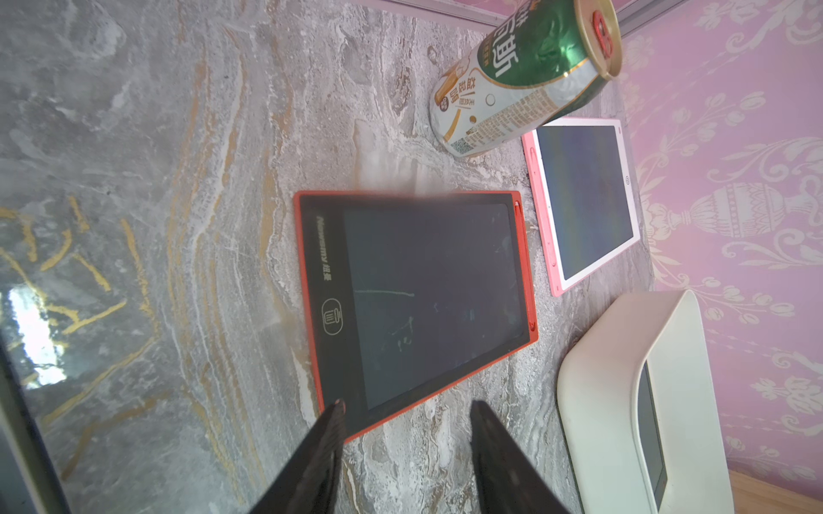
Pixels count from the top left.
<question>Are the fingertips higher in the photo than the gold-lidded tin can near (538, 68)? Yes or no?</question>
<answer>no</answer>
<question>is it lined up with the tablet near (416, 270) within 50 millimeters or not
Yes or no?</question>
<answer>yes</answer>
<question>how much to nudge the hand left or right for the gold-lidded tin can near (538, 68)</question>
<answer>71 millimeters to the right</answer>
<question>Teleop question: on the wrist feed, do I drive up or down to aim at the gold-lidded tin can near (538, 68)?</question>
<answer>up</answer>
